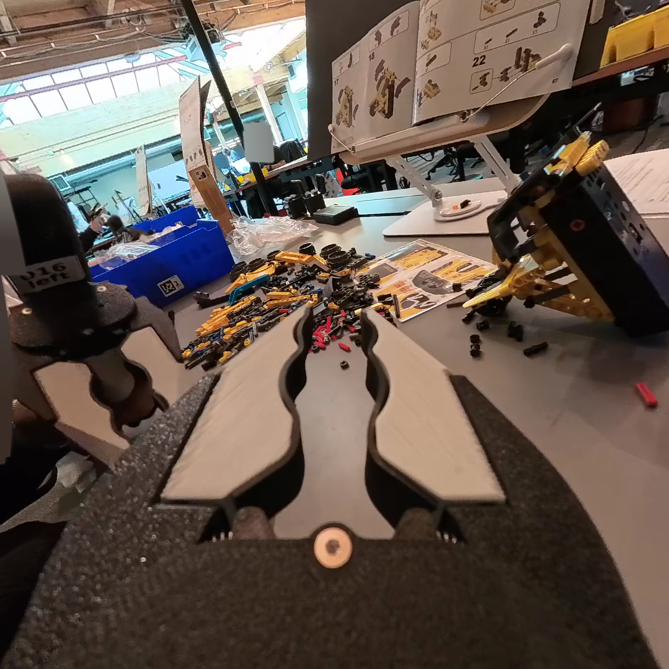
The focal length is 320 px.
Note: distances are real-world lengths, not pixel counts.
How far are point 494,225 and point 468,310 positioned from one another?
126 millimetres

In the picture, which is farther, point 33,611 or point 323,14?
point 323,14

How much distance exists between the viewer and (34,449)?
274mm

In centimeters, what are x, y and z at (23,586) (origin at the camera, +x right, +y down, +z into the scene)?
(-18.3, 14.9, 19.2)

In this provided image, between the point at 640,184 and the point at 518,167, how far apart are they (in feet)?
6.03

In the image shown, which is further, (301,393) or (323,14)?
(323,14)

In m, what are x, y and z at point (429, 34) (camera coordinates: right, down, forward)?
(0.102, -0.321, 0.353)

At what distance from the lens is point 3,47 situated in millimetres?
4269

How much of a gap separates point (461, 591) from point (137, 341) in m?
0.24

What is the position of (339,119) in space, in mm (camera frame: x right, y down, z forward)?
(8, -342, 525)

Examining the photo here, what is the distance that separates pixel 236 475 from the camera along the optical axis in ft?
0.22

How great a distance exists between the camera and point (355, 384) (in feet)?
0.88

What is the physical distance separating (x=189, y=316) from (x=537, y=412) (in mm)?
525

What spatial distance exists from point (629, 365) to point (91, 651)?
0.866 feet

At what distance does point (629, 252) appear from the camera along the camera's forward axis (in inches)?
7.19

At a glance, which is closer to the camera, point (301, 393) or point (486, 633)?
point (486, 633)

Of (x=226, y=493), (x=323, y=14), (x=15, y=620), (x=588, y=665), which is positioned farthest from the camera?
(x=323, y=14)

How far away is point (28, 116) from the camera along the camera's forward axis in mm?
5139

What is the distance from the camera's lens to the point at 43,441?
250mm

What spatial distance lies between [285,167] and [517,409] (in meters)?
3.35

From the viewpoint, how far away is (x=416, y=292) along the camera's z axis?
364mm

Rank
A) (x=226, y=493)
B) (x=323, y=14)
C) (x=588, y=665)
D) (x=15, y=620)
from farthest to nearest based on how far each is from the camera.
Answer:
1. (x=323, y=14)
2. (x=15, y=620)
3. (x=226, y=493)
4. (x=588, y=665)

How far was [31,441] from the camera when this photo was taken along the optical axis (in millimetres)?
244
